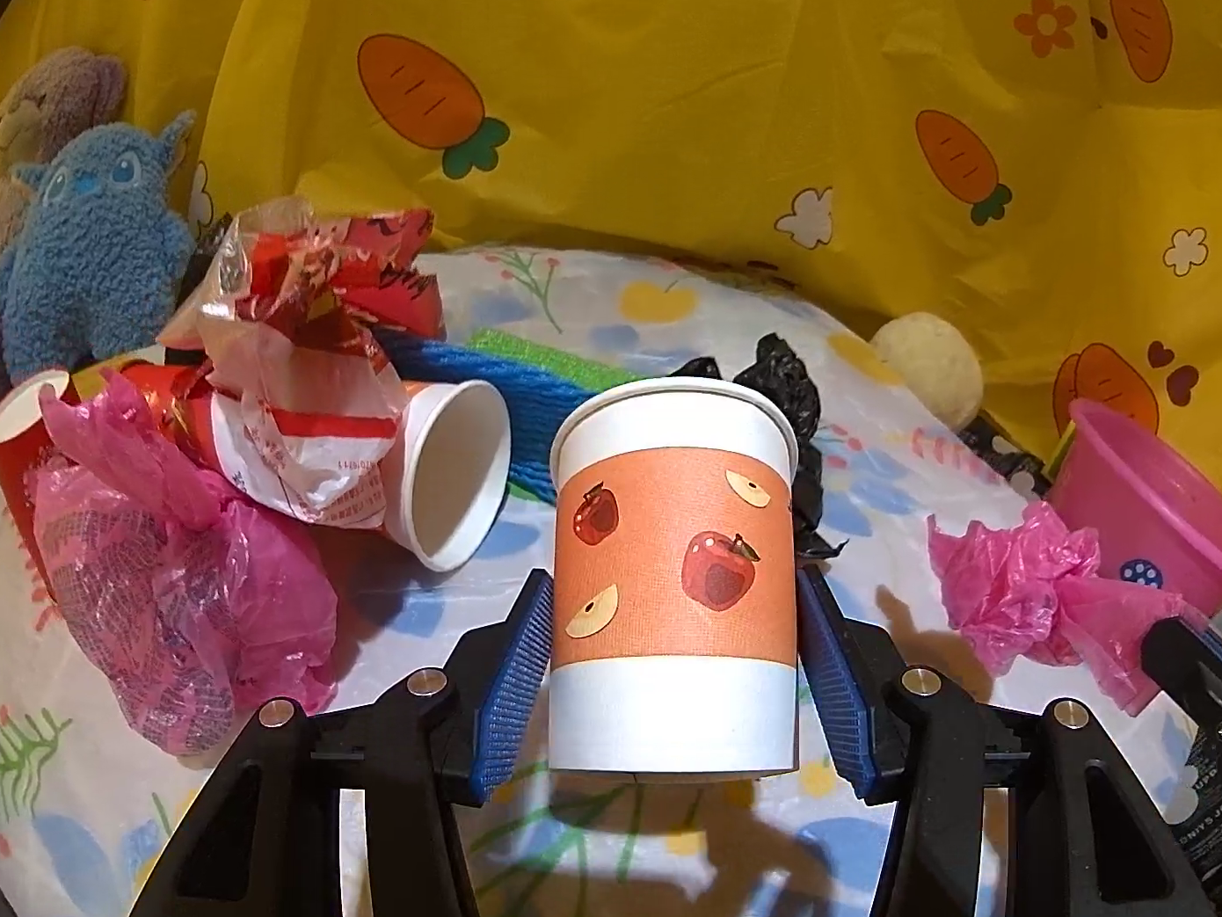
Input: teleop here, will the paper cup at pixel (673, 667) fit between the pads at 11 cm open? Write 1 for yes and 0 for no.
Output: 1
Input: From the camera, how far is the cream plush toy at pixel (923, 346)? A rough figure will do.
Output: Close to 19 in.
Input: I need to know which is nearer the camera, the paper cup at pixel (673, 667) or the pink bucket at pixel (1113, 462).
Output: Pretty sure it's the paper cup.
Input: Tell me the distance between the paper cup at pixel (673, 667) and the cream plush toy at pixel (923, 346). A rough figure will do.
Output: They're about 19 in apart.
